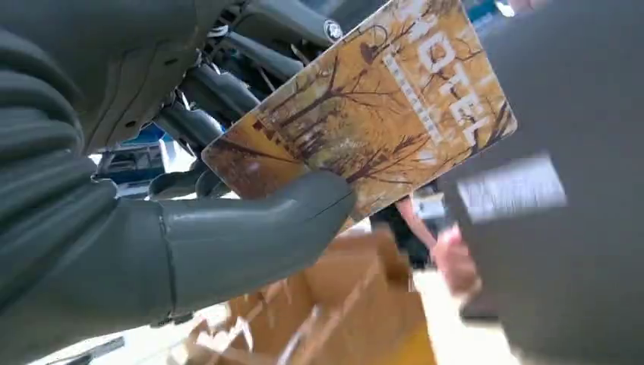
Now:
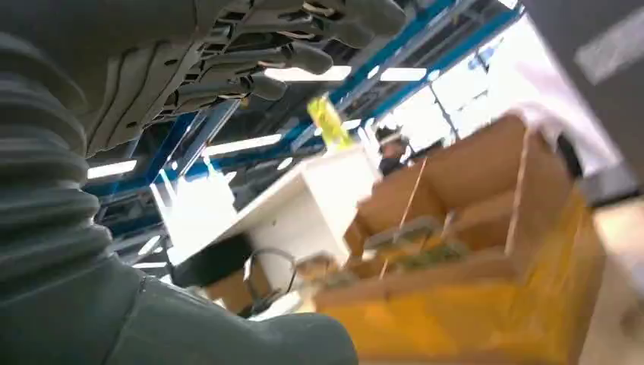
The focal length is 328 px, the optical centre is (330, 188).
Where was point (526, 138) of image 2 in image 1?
[371, 270]
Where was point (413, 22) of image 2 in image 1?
hidden
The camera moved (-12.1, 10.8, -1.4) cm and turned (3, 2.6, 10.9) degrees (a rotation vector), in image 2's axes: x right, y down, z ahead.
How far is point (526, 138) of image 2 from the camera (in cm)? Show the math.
Same point in image 1: (371, 270)
Lens distortion: small
Without the rotation = (371, 270) rotated by (-3, -2.6, -10.9) degrees = (373, 280)
Parallax in x = 373 - 526 = -153 px
Pixels from centre = 373 - 330 = 43 px
Depth = (focal length * move right - pixels from centre * move ahead) / parallax = (328 * (-12.1) - 43 * (-1.4)) / (-153) = (-3968.8 - (-60.2)) / (-153) = -3908.6 / (-153) = 25.5 cm
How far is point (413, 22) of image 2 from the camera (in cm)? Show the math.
Same point in image 1: hidden, so can't triangulate
Depth by eye: about 349.0 cm
